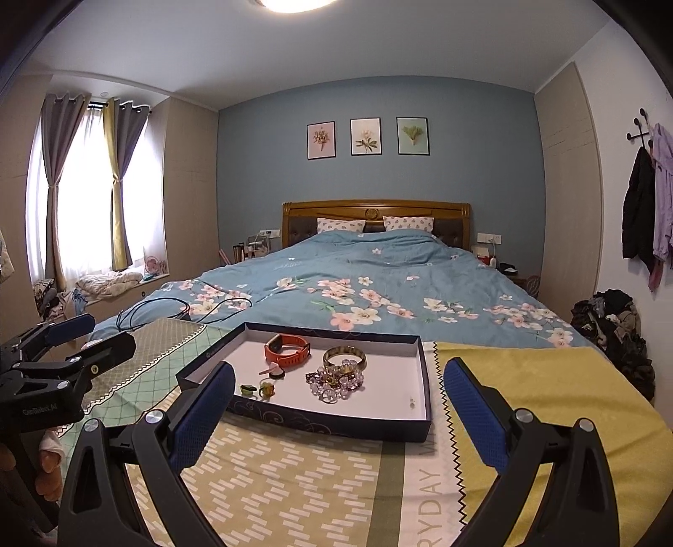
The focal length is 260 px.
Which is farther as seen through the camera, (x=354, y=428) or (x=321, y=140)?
(x=321, y=140)

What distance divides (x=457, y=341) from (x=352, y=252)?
3.631 ft

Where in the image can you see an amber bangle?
(344, 357)

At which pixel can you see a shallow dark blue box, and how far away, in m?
(328, 421), 0.226 m

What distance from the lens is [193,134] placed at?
214.5 cm

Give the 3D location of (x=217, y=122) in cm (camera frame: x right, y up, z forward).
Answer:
(-149.2, 209.5, 244.7)

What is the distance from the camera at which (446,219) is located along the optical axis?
81.51 inches

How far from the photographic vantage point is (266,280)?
1159 millimetres

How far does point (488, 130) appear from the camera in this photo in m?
1.807

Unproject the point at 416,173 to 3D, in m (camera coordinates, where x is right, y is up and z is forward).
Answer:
(0.721, 1.092, 2.133)

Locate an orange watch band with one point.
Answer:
(288, 349)

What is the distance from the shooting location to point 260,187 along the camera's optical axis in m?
2.563

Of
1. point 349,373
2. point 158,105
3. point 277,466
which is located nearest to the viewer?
point 277,466

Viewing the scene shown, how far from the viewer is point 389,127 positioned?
206.9 centimetres

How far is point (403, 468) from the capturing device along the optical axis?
18.7 cm

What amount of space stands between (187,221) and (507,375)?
2.892m

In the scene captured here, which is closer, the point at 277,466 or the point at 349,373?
the point at 277,466

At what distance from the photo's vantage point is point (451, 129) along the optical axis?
6.283 feet

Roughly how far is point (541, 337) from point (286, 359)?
26.31 inches

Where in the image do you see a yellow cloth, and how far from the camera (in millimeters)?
(547, 400), 226 millimeters

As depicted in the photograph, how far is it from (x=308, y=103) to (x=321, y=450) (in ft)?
9.528
